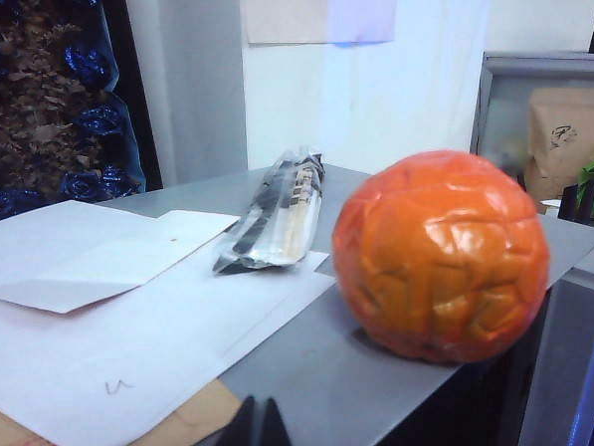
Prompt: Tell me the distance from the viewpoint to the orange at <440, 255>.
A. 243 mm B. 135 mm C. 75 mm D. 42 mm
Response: B

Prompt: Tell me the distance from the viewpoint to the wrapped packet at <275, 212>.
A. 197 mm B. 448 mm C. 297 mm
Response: C

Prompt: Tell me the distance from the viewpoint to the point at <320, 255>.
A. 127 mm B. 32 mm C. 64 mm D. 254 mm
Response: D

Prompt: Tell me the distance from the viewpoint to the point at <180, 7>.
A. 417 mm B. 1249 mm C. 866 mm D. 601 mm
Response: D

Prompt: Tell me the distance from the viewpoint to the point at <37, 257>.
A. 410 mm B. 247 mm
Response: B

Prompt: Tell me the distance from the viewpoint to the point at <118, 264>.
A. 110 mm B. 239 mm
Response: B

